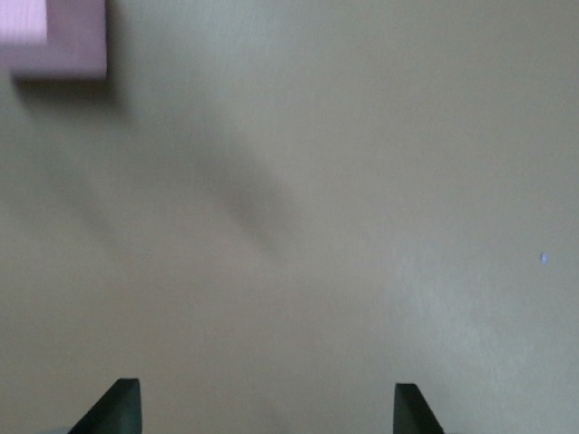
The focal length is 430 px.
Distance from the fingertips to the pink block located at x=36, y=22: 196mm.
